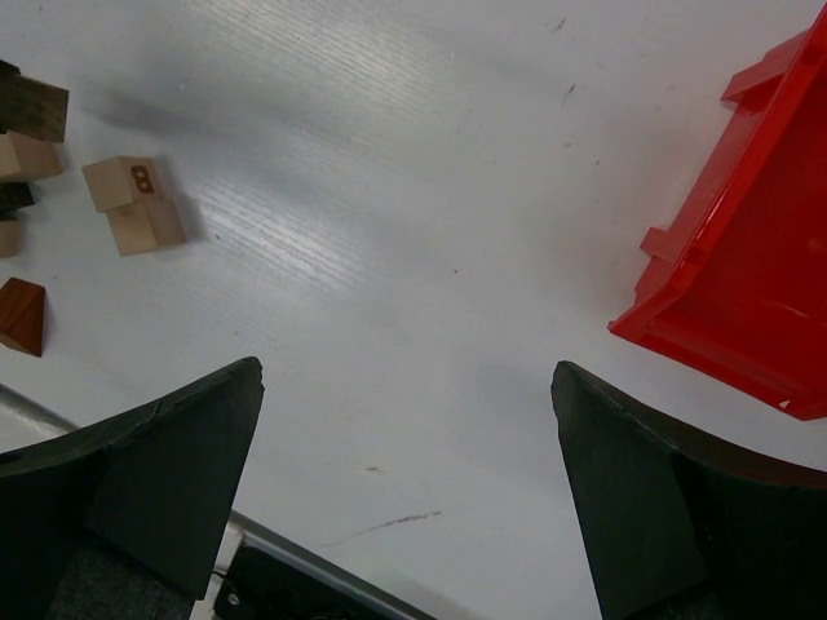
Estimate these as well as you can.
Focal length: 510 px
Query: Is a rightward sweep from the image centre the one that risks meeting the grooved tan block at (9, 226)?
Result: no
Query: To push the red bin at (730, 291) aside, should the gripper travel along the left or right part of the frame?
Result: right
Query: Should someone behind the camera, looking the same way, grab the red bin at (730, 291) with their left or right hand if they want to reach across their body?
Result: left
